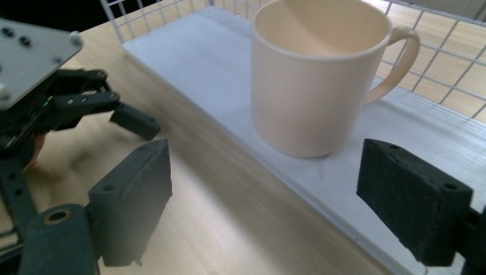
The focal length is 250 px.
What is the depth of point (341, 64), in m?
0.130
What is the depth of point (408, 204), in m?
0.075
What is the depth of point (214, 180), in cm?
20.6
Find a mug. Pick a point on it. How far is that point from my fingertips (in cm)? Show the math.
Where the fingertips would meet: at (262, 151), depth: about 11.2 cm
Mug: at (312, 73), depth: about 13.6 cm
Ahead = object depth - fingertip depth = 13.6 - 11.2 = 2.4 cm
Right of the fingertips: about 2.9 cm
Down from the fingertips: about -4.1 cm
Straight-line distance = sqrt(ahead^2 + right^2 + down^2) = sqrt(2.4^2 + 2.9^2 + (-4.1)^2) = 5.6 cm
